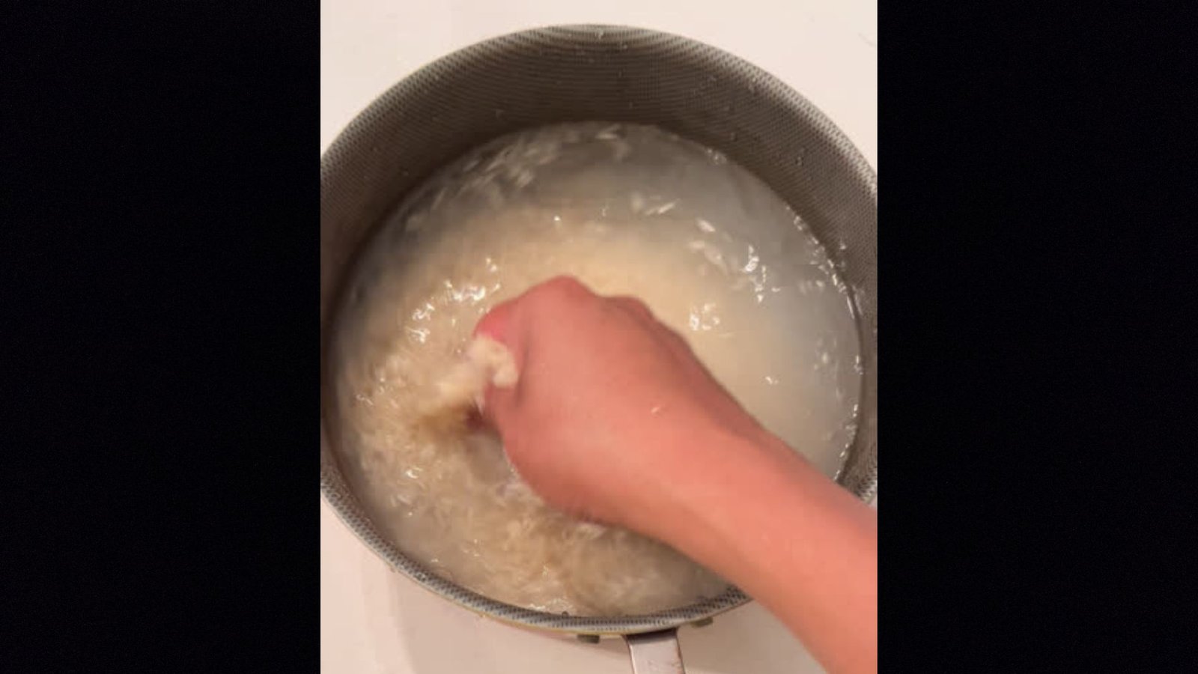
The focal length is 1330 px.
width of the stainless steel saucepan at column 598, row 93: 0.198 m.
the stainless steel saucepan at column 598, row 93 range from camera: 0.456 m.
